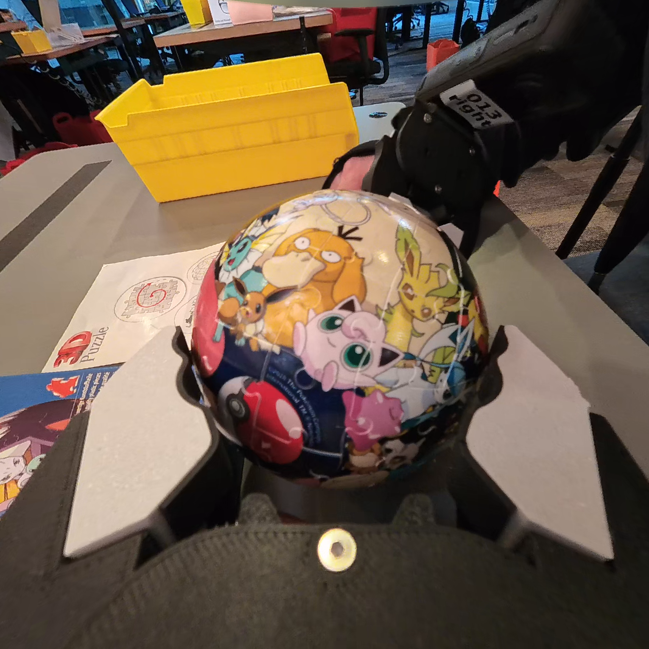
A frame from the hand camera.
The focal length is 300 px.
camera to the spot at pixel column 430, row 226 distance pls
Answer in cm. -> 10.7cm
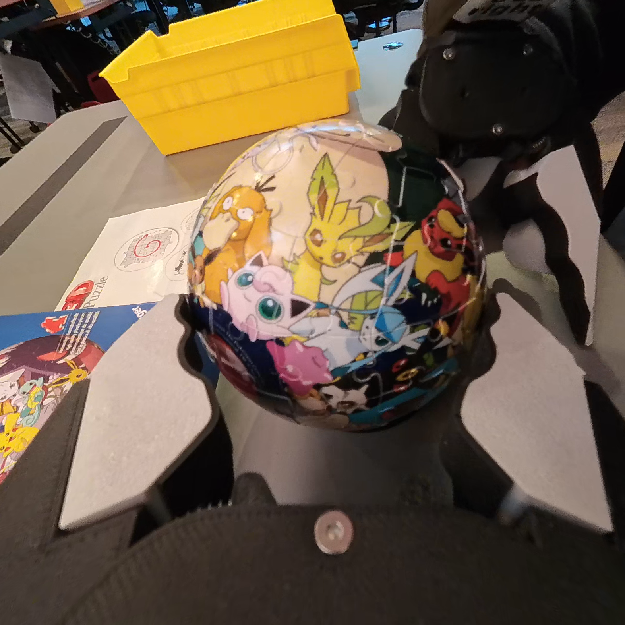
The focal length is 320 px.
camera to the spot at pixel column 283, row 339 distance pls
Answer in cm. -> 9.4cm
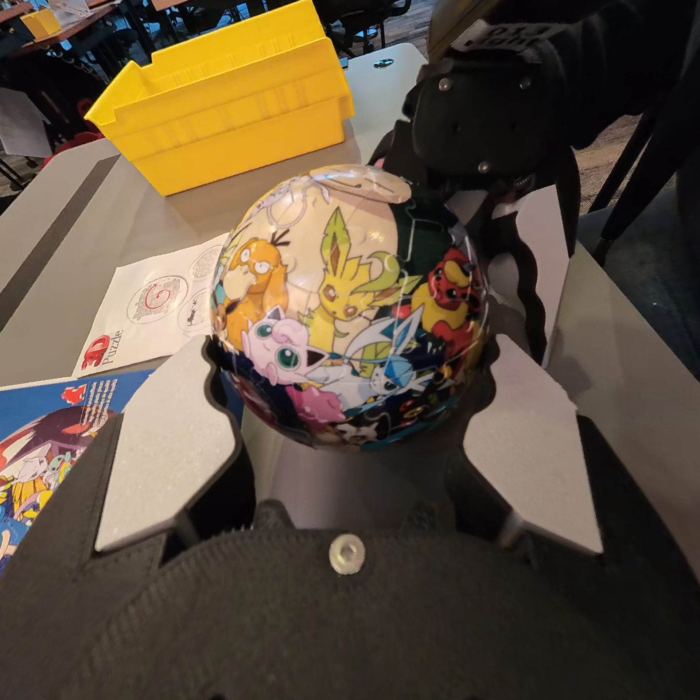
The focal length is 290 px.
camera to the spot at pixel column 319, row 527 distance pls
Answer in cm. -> 16.5cm
